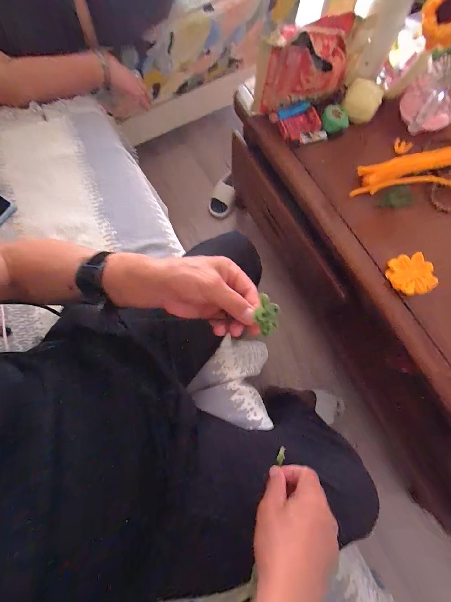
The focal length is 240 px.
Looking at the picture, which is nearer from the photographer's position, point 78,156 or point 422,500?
point 78,156

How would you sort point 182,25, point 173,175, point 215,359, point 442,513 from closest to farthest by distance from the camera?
point 215,359, point 442,513, point 182,25, point 173,175

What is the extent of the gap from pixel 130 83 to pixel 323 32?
1.880ft

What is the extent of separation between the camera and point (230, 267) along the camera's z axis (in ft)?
0.953

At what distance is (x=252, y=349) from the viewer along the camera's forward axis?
55.9 centimetres

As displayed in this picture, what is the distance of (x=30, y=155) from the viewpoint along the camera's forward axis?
615 millimetres

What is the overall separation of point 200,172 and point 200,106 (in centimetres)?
26.4

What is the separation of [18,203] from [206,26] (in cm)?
90.2

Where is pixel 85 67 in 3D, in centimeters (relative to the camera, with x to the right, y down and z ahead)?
(-38.6, -64.2, 67.2)

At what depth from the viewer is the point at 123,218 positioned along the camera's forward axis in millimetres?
550

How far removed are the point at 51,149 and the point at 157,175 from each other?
0.662m

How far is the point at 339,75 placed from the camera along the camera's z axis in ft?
1.819

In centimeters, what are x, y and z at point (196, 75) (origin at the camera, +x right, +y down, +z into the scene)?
(-11.6, -89.0, 96.3)

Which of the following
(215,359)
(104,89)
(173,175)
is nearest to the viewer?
(215,359)

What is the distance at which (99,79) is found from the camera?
0.705m

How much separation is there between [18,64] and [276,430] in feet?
3.523

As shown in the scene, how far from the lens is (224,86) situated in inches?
40.11

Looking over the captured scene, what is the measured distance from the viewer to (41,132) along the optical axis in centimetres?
63.5

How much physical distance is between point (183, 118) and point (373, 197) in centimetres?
92.1

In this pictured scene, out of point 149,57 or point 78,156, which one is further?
point 149,57

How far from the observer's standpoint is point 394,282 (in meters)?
0.467

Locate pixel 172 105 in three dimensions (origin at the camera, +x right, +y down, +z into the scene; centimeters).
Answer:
(-21.8, -80.1, 99.8)
